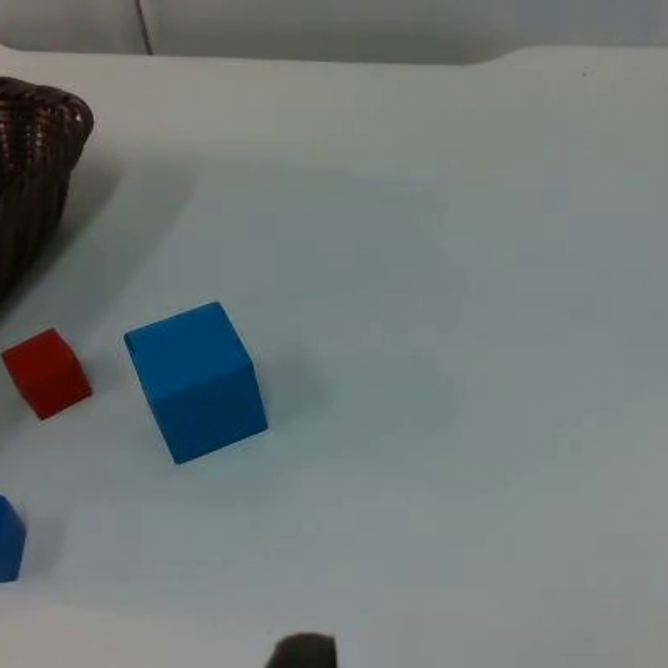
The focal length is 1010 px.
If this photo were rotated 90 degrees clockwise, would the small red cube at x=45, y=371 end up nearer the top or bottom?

top

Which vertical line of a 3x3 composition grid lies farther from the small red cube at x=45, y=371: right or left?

right

